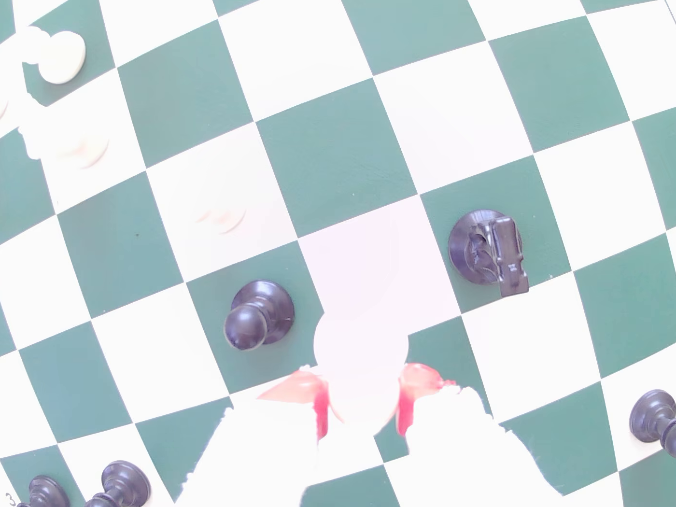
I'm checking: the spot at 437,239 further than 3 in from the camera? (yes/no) yes
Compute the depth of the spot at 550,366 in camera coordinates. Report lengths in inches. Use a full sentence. From the lens, the spot at 550,366 is about 6.8 in away.
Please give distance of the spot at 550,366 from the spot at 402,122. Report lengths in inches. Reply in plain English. Straight-line distance, the spot at 550,366 to the spot at 402,122: 3.5 in.
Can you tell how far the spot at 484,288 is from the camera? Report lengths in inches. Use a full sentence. The distance between the lens and the spot at 484,288 is 6.8 in.
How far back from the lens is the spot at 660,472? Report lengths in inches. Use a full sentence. From the viewpoint of this photo, the spot at 660,472 is 6.8 in away.
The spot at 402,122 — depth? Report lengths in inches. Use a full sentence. The depth of the spot at 402,122 is 6.8 in.
